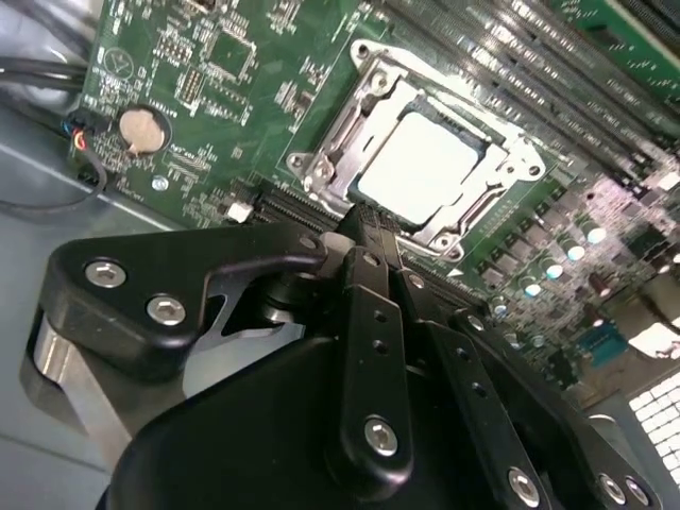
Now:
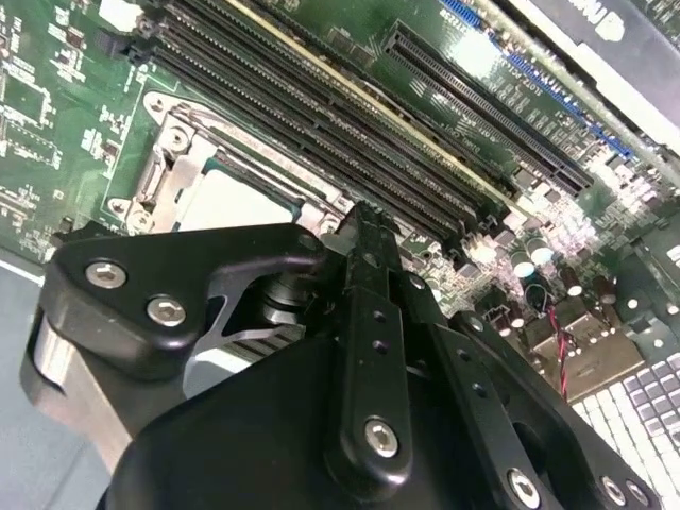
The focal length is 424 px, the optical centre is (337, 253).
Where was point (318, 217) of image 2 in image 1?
[499, 159]
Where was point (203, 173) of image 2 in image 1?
[399, 118]
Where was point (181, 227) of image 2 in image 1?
[364, 177]
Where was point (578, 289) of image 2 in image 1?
out of view
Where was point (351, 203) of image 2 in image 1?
[532, 143]
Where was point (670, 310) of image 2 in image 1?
out of view
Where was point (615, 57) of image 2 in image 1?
out of view
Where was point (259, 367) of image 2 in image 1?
on the gripper
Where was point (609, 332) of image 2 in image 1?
out of view
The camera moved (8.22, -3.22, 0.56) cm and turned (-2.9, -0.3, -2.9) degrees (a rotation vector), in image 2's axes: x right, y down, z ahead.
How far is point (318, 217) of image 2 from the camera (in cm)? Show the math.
In image 1: (499, 159)
Lens distortion: small
Without the rotation = (499, 159) rotated by (2.9, 0.3, 2.9) degrees = (509, 145)
Parallax in x = 509 - 318 = 191 px
Pixels from centre = 509 - 337 = 172 px
Depth = (focal length * move right - pixels from centre * move ahead) / parallax = (424 * 8.22 - 172 * 0.56) / 191 = (3485.28 - 96.32) / 191 = 3388.96 / 191 = 17.7 cm
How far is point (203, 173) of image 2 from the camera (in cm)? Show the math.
In image 1: (399, 118)
Lens distortion: small
Without the rotation = (399, 118) rotated by (2.9, 0.3, 2.9) degrees = (410, 97)
Parallax in x = 410 - 203 = 207 px
Pixels from centre = 410 - 337 = 73 px
Depth = (focal length * move right - pixels from centre * move ahead) / parallax = (424 * 8.22 - 73 * 0.56) / 207 = (3485.28 - 40.88) / 207 = 3444.4 / 207 = 16.6 cm
